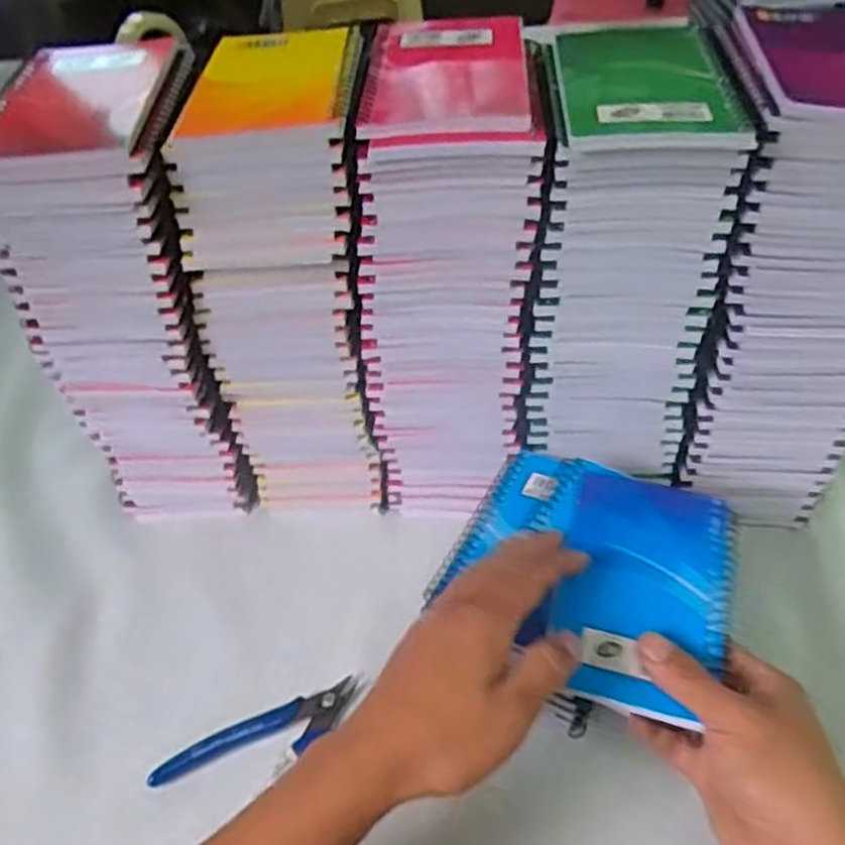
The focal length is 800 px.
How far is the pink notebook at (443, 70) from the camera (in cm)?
41.5
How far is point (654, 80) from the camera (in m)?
0.391
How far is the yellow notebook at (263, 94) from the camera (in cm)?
41.9
